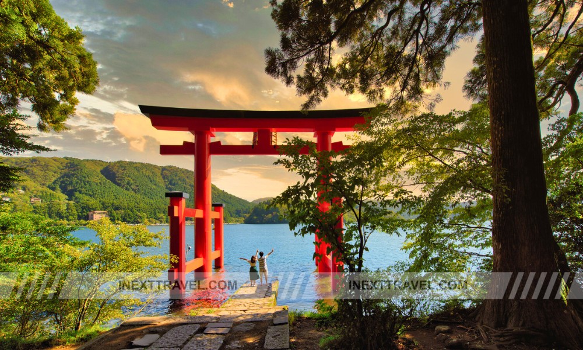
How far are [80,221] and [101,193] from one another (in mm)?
40471

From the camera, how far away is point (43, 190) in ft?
103

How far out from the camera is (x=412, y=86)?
5.47m

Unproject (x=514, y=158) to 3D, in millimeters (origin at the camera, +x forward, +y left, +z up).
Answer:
(2807, -2267, 169)

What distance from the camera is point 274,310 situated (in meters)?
4.14

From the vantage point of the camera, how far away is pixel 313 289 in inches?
309

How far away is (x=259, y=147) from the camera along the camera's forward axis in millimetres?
8906

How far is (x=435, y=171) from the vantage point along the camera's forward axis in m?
4.00

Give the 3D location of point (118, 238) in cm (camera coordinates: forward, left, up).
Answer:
(487, 306, -113)

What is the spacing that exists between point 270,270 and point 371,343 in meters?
9.99

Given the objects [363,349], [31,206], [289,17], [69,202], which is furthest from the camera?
[69,202]

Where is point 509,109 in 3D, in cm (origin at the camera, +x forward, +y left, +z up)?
(286, -226, 67)

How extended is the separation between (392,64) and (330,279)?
20.2 ft

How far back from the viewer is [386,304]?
2588mm

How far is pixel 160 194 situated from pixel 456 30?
156 ft

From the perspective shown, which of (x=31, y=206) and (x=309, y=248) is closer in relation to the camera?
(x=31, y=206)

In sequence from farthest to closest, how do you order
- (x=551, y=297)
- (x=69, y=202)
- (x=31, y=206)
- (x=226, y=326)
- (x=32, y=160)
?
(x=32, y=160), (x=69, y=202), (x=31, y=206), (x=226, y=326), (x=551, y=297)

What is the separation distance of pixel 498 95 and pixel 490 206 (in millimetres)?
1624

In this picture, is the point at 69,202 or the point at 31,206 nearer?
the point at 31,206

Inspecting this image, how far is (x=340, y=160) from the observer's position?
8.85ft

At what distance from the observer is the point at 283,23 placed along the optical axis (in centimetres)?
423

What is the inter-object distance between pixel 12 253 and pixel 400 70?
7000 millimetres

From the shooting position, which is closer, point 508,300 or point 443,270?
point 508,300
